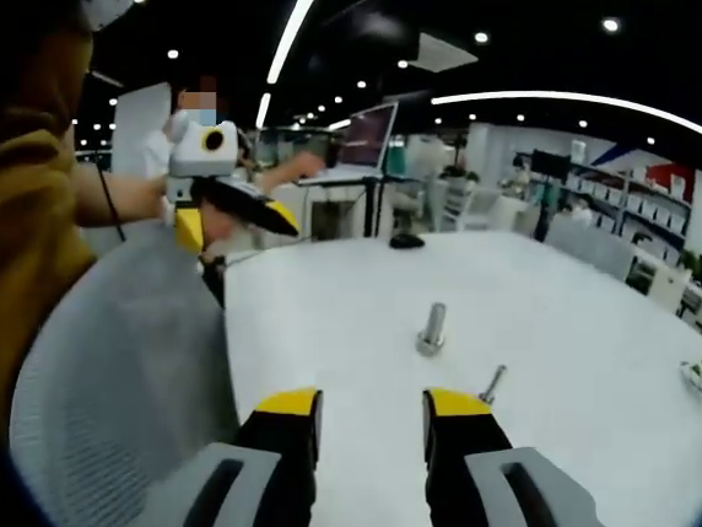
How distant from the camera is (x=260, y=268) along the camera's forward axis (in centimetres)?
53.9

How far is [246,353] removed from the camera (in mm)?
298

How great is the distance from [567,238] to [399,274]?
0.89 metres

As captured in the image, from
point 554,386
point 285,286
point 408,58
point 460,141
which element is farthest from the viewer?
point 460,141

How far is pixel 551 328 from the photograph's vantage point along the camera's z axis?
0.35m

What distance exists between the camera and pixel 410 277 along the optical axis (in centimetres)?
53.1

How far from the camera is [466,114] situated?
381.3 cm

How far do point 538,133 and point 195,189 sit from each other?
439.2cm

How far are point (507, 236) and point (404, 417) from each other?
39.55 inches

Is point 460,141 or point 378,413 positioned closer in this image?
point 378,413

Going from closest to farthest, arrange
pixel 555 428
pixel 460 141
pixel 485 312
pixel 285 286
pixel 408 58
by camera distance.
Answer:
pixel 555 428, pixel 485 312, pixel 285 286, pixel 408 58, pixel 460 141

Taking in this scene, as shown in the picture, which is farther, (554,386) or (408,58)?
(408,58)

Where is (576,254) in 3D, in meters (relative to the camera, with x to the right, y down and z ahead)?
(0.938, -0.051, 0.788)

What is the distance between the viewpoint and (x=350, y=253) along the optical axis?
644 mm

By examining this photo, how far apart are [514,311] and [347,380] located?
342 mm

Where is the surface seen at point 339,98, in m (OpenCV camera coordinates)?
(-0.233, -2.850, 3.863)

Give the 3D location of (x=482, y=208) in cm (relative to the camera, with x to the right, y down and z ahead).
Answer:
(131.9, -57.2, 234.8)

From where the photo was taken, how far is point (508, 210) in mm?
2210

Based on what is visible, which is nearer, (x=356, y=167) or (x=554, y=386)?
(x=554, y=386)

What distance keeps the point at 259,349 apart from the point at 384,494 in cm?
22.8

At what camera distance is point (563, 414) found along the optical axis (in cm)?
18.6

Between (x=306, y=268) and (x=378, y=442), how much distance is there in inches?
15.97

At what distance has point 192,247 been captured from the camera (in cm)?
18.9
